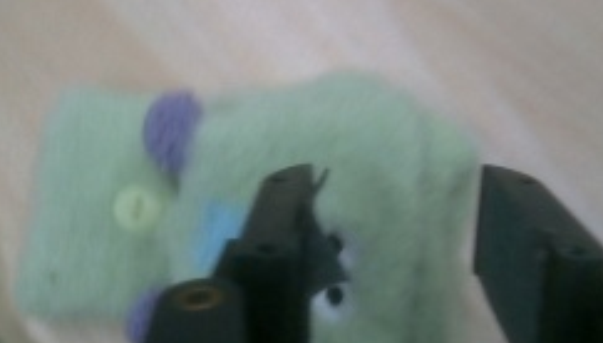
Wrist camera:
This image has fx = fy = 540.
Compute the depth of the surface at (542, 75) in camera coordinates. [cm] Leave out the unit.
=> 14.4
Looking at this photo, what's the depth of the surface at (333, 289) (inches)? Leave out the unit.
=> 4.8
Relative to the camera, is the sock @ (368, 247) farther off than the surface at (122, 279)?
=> nope
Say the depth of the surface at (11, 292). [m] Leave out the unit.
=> 0.153
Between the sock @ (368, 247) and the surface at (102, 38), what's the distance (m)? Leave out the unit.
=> 0.104
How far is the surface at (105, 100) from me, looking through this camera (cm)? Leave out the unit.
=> 15.7
